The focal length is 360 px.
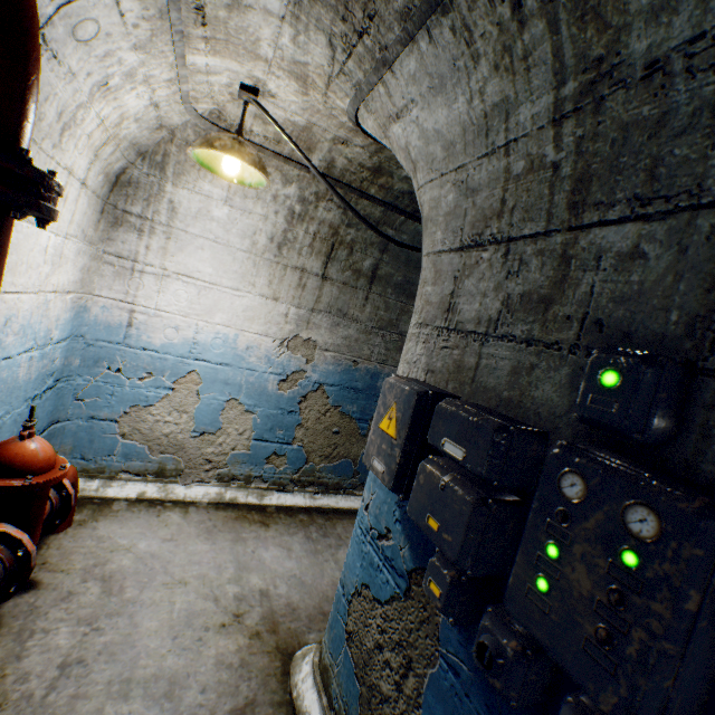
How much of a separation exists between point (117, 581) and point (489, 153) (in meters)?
2.99

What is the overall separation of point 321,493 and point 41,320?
2.74 meters

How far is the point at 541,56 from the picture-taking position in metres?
1.02

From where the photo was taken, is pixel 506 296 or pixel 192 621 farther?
pixel 192 621

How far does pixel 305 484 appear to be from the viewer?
3.66 metres

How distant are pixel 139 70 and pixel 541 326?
2.27 metres

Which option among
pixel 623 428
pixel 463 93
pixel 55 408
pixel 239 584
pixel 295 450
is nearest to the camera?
pixel 623 428

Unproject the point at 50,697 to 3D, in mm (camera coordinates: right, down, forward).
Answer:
(-1306, 1449, 1522)

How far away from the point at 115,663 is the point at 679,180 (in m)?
2.80

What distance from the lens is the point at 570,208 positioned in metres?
1.01

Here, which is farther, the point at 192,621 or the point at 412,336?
the point at 192,621

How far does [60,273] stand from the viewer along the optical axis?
2.15 m

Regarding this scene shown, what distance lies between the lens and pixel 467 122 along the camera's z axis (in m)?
1.34

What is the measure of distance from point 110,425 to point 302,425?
63.1 inches

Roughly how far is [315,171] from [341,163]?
0.44 meters

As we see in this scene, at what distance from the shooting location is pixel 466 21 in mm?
1150

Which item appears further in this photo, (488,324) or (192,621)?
(192,621)

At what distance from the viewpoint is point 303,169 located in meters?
2.75

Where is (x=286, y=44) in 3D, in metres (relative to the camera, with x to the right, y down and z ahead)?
(-0.34, -1.49, 1.71)

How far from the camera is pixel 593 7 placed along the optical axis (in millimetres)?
872

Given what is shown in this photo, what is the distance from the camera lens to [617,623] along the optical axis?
0.59 m

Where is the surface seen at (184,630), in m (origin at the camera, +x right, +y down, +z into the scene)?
(-0.96, 1.51, 1.98)

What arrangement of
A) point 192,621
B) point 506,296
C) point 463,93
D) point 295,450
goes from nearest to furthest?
point 506,296, point 463,93, point 192,621, point 295,450
